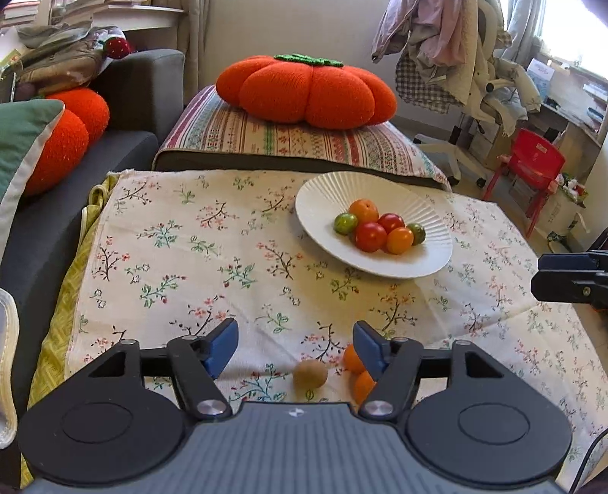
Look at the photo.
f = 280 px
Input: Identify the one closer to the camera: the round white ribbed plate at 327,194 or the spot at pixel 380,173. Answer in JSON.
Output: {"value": "round white ribbed plate at 327,194"}
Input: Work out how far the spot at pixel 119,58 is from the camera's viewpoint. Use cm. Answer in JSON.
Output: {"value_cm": 34.6}
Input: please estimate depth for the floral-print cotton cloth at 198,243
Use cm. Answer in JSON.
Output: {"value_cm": 31.8}
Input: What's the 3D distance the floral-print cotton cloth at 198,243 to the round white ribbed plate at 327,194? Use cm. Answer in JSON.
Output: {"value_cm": 18.5}
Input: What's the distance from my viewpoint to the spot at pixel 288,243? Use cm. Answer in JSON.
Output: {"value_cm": 34.2}
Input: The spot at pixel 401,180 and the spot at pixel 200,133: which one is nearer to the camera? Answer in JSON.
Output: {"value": "spot at pixel 200,133"}
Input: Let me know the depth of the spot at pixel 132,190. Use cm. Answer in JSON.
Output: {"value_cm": 33.1}
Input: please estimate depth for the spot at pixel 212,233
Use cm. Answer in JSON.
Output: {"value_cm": 33.4}
